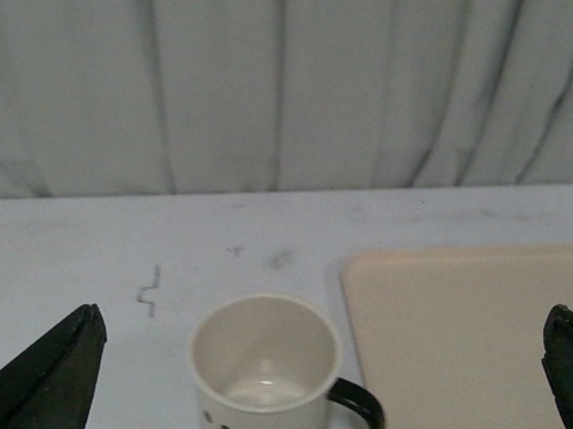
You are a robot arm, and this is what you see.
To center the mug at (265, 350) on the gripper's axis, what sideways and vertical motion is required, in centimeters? left 0.7, down 22.6
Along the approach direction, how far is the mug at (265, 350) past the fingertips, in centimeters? 20.8
